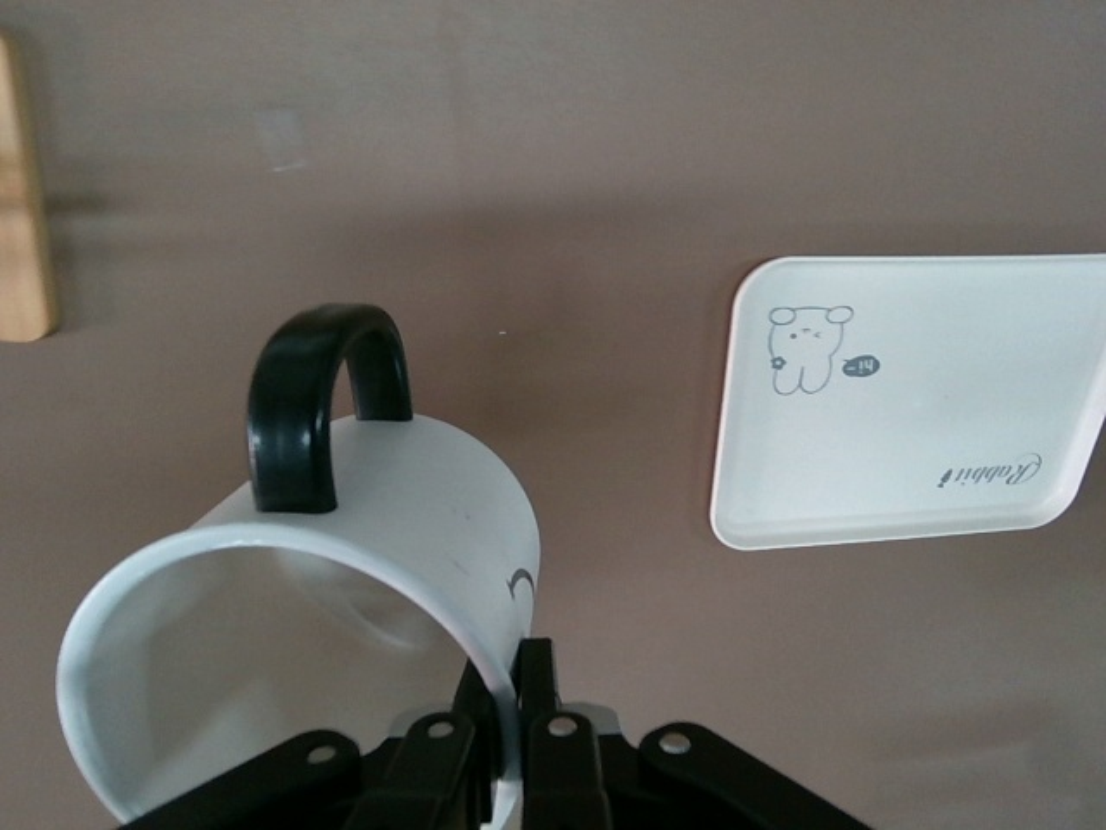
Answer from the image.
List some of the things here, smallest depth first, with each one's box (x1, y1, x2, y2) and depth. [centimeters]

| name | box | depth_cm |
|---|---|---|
| wooden board | [0, 33, 57, 342] | 37.0 |
| white rectangular tray | [710, 254, 1106, 550] | 47.5 |

